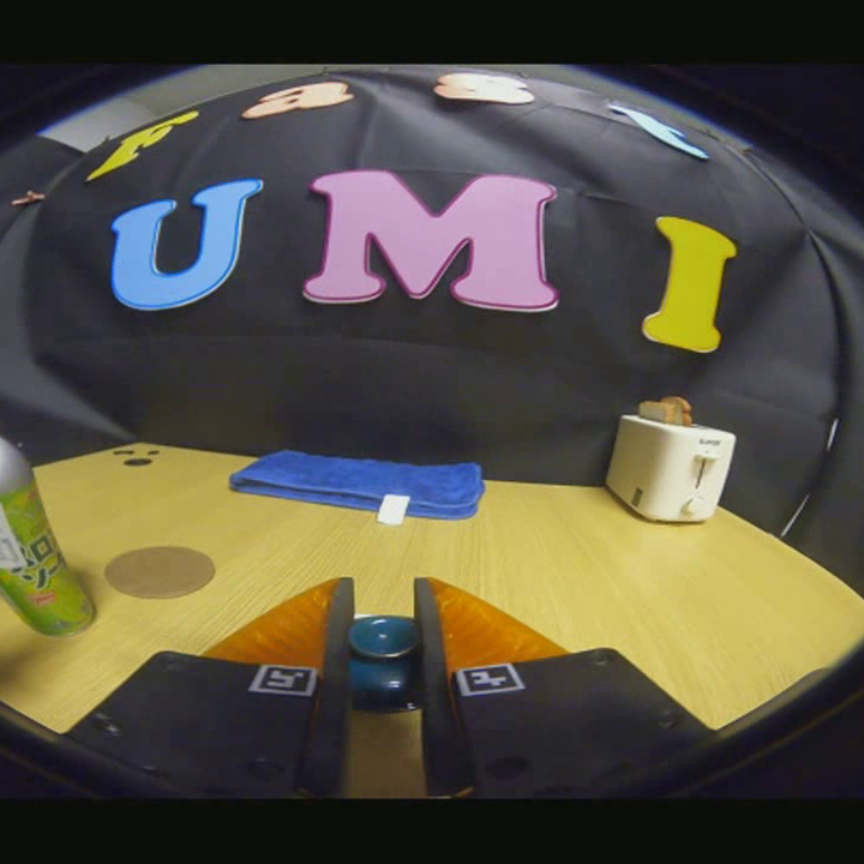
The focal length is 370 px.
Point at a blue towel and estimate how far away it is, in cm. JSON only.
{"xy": [287, 475], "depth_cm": 49.4}
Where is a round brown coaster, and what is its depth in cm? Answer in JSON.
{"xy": [159, 571], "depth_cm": 24.7}
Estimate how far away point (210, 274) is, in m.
0.469
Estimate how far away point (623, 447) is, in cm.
48.5
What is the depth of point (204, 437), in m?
0.628
